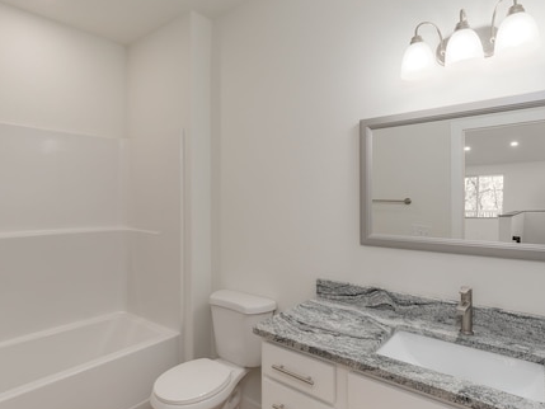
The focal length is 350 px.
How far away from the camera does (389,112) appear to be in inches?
67.6

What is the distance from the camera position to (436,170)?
163cm

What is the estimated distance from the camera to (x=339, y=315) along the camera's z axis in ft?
5.58

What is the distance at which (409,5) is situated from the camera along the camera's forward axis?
64.7 inches

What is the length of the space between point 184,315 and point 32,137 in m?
1.63

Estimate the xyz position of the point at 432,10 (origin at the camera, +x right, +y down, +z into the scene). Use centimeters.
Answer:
(71, -87, 159)

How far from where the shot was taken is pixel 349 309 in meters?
1.78

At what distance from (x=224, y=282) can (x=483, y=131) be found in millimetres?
1764

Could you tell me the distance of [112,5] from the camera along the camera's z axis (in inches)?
89.5

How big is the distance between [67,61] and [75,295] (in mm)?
1755

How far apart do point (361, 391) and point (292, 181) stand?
114cm

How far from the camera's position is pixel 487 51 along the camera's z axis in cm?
145

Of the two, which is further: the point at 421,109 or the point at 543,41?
the point at 421,109

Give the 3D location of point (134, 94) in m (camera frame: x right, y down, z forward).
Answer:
(-1.15, -0.91, 2.85)

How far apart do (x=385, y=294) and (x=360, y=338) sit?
0.35 meters

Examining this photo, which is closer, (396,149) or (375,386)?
(375,386)

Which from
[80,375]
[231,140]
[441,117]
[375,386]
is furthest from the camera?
[231,140]

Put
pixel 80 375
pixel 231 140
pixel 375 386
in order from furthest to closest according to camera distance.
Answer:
1. pixel 231 140
2. pixel 80 375
3. pixel 375 386

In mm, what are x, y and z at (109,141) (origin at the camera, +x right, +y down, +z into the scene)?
(-1331, -516, 2817)

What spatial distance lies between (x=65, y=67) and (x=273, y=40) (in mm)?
1612

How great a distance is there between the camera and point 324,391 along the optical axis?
136cm

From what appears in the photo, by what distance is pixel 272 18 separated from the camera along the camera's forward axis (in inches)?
84.0

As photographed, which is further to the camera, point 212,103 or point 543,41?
point 212,103
